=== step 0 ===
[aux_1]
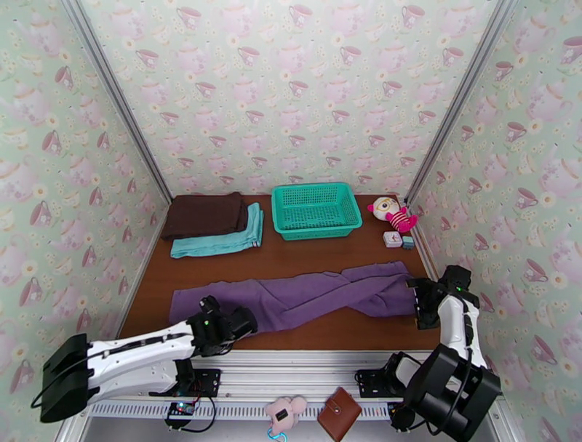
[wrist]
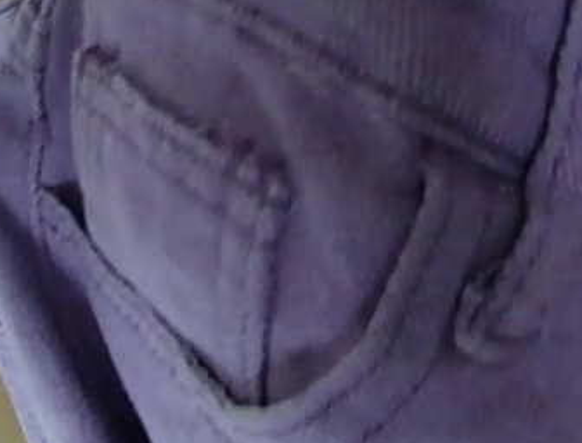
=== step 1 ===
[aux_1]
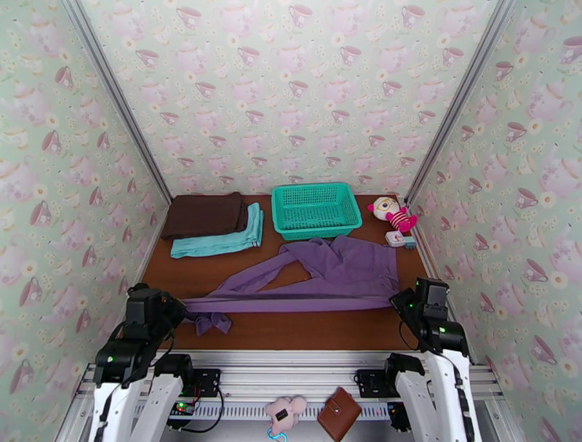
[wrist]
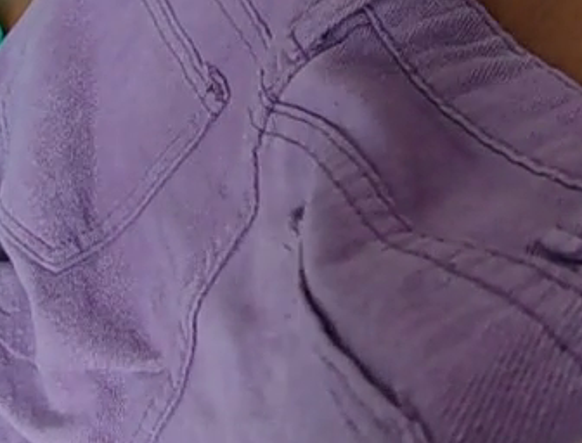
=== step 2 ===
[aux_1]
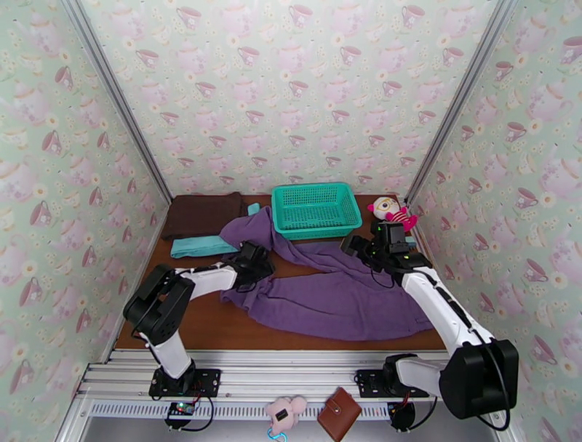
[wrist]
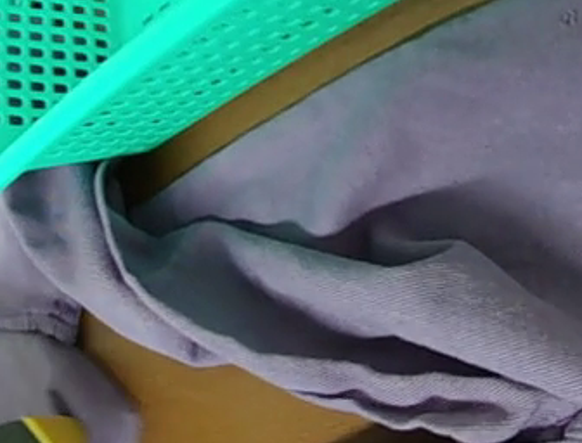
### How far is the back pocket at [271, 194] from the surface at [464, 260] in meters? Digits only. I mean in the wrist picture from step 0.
0.028

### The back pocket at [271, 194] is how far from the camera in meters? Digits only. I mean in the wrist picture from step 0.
0.101

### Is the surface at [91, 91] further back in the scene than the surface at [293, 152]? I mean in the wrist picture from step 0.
Yep.

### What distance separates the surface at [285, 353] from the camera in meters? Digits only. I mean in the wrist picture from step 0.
0.107

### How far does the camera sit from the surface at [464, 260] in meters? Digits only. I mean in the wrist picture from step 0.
0.096

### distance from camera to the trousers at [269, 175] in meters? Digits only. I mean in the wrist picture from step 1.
0.226

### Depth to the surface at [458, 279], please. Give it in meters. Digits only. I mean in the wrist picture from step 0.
0.097

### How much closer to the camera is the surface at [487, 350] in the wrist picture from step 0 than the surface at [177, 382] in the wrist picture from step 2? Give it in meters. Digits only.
0.269

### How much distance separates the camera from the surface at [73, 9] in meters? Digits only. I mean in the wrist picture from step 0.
0.134

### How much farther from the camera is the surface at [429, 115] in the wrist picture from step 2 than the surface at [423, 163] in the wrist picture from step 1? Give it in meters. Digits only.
0.076

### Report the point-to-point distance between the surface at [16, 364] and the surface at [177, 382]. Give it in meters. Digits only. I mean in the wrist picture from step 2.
0.142

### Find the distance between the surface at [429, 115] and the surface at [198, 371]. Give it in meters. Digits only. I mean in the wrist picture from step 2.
0.173

